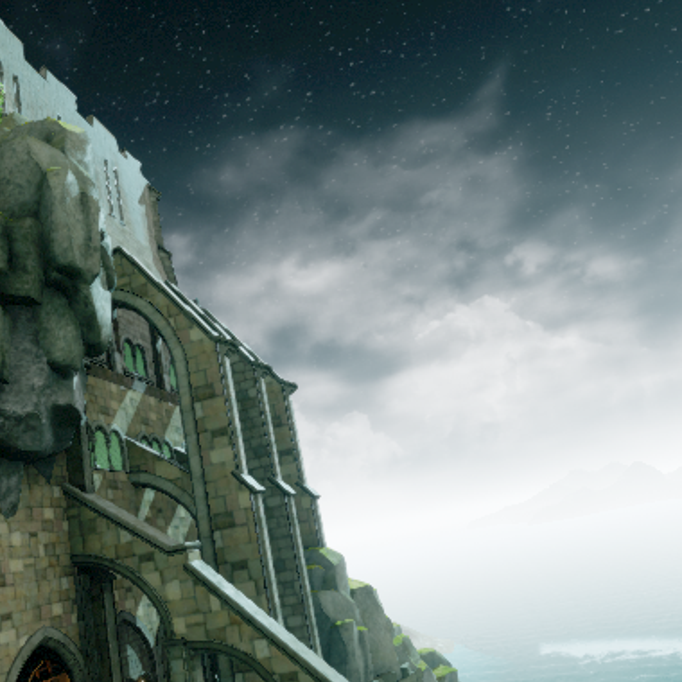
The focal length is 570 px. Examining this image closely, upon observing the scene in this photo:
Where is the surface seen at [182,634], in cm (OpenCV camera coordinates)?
(-502, 928, 1660)

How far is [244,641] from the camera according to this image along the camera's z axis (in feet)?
52.9

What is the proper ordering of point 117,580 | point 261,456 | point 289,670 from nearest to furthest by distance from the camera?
point 289,670, point 117,580, point 261,456

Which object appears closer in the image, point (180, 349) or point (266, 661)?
point (266, 661)

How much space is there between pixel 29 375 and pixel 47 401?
931 millimetres

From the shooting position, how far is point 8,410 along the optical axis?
16102mm

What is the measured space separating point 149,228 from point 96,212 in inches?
669

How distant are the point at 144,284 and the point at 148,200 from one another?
13.3m

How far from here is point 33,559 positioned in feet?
54.2

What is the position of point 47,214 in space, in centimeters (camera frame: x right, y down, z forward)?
(-939, -394, 1811)

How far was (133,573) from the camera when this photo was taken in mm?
17488

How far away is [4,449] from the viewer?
52.4 feet

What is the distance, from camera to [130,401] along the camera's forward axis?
2497cm

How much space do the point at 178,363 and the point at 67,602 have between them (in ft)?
34.1

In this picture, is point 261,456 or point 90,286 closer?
point 90,286

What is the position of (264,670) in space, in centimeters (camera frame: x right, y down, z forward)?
(-228, 986, 1581)

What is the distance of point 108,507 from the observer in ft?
61.0

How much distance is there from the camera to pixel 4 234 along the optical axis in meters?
17.2

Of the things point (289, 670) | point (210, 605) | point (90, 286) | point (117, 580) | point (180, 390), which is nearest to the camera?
point (289, 670)

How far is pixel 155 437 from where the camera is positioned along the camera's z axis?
85.7ft

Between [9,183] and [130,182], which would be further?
[130,182]

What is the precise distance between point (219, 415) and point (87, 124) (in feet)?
63.0

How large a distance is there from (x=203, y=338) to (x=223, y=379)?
2091 mm
